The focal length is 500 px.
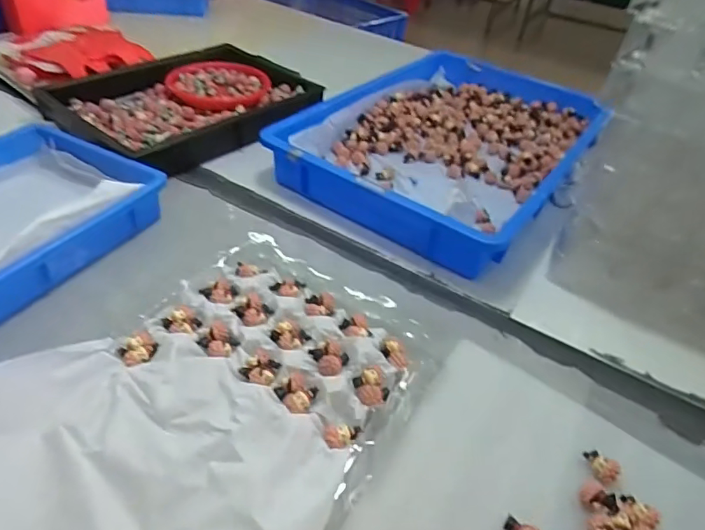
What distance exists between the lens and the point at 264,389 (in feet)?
1.421

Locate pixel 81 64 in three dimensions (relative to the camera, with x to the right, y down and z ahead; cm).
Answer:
(-49.7, -36.8, 91.0)

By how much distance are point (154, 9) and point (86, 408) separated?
50.22 inches

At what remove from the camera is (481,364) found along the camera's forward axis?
1.722 feet

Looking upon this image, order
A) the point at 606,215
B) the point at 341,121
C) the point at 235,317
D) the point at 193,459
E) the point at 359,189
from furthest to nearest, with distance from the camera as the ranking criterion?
1. the point at 341,121
2. the point at 359,189
3. the point at 606,215
4. the point at 235,317
5. the point at 193,459

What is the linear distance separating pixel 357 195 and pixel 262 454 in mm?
387

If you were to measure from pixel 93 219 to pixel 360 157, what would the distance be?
0.413 metres

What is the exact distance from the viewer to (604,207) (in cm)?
57.4

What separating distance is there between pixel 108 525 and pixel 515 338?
0.429 m

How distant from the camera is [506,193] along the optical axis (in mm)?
784

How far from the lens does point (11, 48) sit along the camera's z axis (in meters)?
0.983

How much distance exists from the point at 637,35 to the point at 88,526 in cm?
64.9

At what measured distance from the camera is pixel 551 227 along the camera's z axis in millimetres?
731

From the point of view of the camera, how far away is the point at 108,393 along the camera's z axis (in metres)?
0.414

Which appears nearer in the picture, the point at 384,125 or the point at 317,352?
the point at 317,352

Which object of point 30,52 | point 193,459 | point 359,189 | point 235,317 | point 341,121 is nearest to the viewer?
point 193,459

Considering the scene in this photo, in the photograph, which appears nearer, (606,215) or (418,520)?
(418,520)

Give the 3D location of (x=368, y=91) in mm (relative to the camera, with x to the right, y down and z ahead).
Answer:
(28, -316, 905)

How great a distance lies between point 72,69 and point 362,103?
0.528 m

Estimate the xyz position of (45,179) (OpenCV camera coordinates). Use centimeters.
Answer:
(-44.2, -12.2, 71.6)

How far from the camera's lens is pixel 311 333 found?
490 mm

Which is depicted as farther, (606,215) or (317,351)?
(606,215)

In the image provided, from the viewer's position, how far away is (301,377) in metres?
0.453
